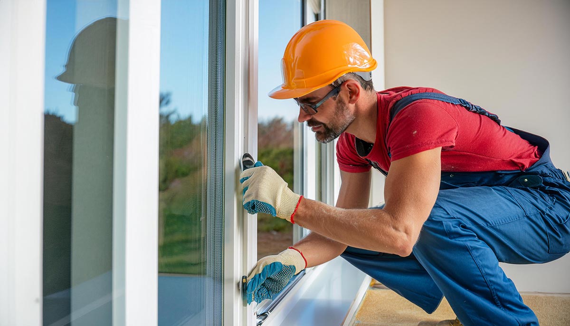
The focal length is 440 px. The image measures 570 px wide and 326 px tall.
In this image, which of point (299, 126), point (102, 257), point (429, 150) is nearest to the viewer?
point (102, 257)

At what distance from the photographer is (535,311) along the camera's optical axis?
247 cm

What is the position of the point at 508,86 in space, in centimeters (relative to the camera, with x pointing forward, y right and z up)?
(321, 165, 56)

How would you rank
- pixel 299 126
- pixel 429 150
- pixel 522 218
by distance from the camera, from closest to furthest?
pixel 429 150 < pixel 522 218 < pixel 299 126

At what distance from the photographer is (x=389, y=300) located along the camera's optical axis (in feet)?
8.35

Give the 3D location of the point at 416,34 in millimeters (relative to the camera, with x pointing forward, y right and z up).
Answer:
(3400, 1025, 1000)

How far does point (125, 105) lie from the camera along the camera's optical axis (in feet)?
2.53

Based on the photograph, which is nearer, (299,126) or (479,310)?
(479,310)

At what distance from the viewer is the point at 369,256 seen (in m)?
1.77

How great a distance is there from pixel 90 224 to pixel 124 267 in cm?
12

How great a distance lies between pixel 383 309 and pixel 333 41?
1567 mm

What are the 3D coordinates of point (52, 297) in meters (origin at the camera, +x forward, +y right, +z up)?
(0.64, -0.34, -0.20)

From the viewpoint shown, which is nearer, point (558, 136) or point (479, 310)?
point (479, 310)

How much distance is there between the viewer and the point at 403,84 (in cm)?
343

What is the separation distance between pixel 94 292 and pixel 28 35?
1.35ft

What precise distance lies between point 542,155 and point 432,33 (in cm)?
192

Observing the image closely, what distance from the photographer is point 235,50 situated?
1160mm

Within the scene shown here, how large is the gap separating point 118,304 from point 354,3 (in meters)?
2.45

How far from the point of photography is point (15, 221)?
22.6 inches

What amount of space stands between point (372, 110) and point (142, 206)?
924 mm

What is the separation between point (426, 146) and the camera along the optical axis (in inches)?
47.8

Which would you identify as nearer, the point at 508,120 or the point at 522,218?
the point at 522,218

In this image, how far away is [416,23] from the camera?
134 inches
